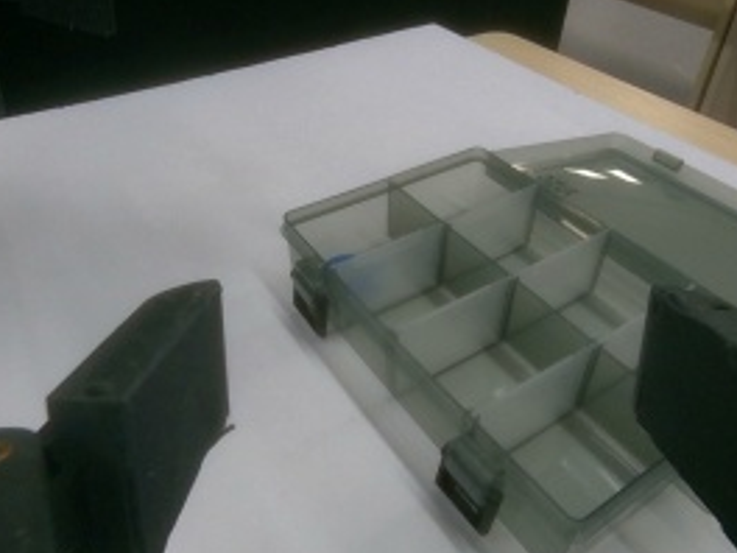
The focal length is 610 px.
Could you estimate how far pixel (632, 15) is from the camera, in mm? ~2659 mm.
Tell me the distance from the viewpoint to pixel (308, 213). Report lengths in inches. ~12.1 in.
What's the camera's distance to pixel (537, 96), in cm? ~50.4 cm.
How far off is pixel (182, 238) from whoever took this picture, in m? ~0.358 m.
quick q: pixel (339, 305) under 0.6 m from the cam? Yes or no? Yes.
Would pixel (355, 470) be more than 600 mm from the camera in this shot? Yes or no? No.
